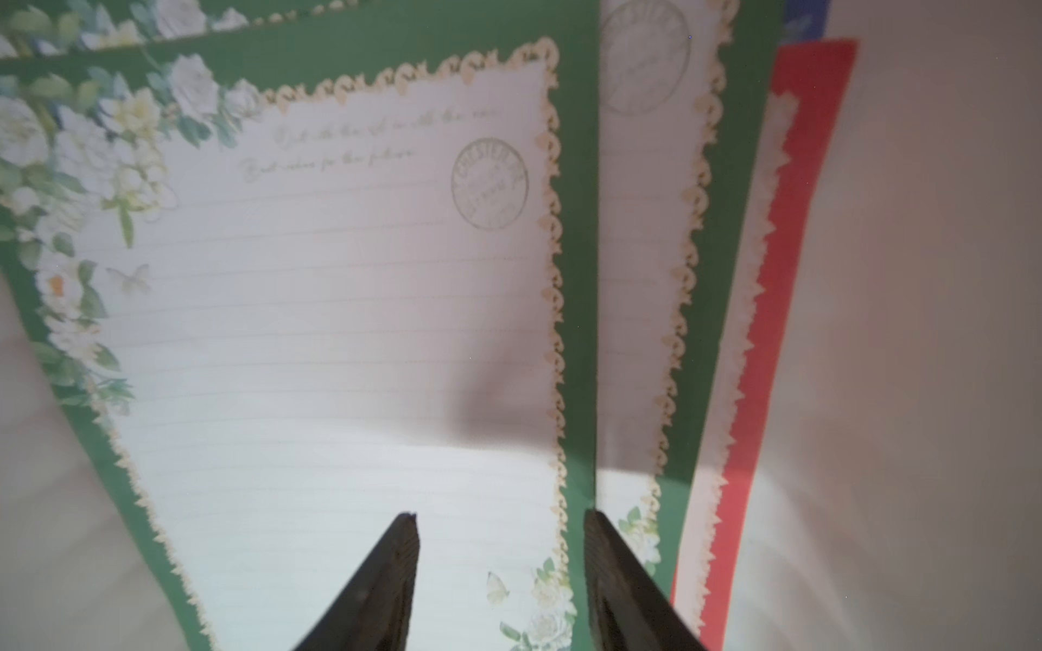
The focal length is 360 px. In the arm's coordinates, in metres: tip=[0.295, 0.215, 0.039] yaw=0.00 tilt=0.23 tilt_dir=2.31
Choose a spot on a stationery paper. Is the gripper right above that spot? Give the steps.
Stationery paper: pixel (298, 213)
Going straight down, the gripper lands at: (518, 466)
Offset right in the image ≈ -0.060 m
Offset up in the image ≈ 0.075 m
Image right, in the arm's axes = (cos(yaw), sin(yaw)) = (cos(0.00), sin(0.00)) = (1.000, 0.000)
Image up, in the arm's axes = (-sin(yaw), cos(yaw)) = (0.000, 1.000)
Move = offset right × image right + offset up × image up = -0.060 × (1.000, 0.000) + 0.075 × (0.000, 1.000) = (-0.060, 0.075) m
New position = tip + move = (0.295, 0.215) + (-0.060, 0.075) = (0.235, 0.290) m
Distance to move = √((-0.060)² + 0.075²) = 0.096 m
Lined up (within 0.02 m)? 0.096 ≥ 0.02, so no
